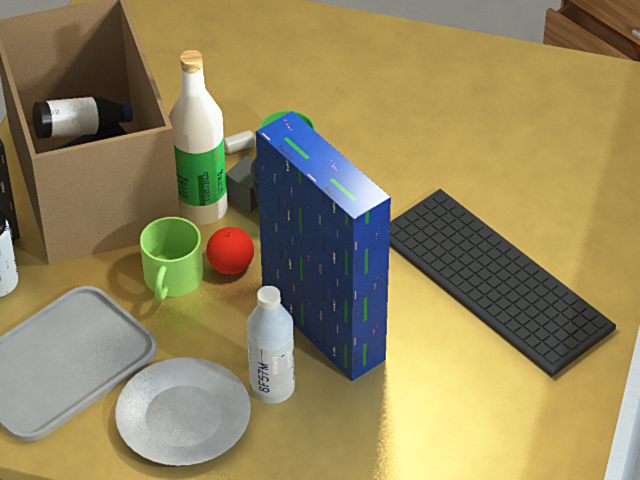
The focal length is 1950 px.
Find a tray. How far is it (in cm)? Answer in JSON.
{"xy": [67, 360], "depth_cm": 271.8}
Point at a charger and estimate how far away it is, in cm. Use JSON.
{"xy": [239, 142], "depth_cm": 298.1}
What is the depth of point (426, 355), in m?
2.724
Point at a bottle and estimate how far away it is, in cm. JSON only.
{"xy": [198, 146], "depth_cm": 277.4}
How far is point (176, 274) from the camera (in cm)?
276.6
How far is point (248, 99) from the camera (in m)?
3.076
